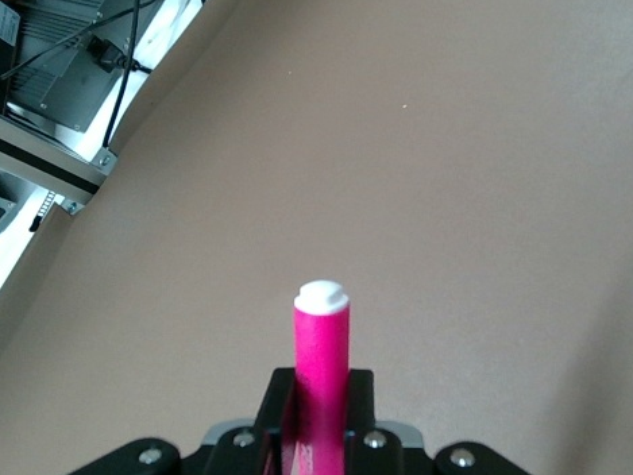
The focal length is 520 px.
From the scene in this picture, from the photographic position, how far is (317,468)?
0.15 meters

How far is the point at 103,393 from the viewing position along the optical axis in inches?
19.49

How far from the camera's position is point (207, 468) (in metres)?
0.11

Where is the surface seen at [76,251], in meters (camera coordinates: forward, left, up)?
(0.565, 0.249, -0.014)

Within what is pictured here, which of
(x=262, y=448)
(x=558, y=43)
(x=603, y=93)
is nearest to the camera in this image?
(x=262, y=448)

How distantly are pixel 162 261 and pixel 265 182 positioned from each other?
125 millimetres

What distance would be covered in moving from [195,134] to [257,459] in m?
0.47

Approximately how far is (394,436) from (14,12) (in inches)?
28.78

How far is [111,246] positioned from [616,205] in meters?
0.46

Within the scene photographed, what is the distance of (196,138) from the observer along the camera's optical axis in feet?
1.77

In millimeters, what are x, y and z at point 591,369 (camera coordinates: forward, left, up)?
(323, -176, -84)

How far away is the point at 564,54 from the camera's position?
1.283 feet

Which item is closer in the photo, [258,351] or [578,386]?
[578,386]

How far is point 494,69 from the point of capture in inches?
16.32

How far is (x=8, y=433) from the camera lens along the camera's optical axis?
0.53 m

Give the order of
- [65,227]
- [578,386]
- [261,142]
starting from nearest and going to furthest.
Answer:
[578,386]
[261,142]
[65,227]

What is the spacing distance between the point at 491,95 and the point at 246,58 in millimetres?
265

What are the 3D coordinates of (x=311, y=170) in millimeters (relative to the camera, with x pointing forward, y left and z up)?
(466, 4, 60)

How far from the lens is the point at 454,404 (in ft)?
1.17

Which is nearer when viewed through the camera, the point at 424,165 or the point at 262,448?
the point at 262,448

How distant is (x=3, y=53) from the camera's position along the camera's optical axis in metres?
0.62

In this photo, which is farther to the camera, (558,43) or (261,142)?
(261,142)

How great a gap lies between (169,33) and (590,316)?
54.6cm
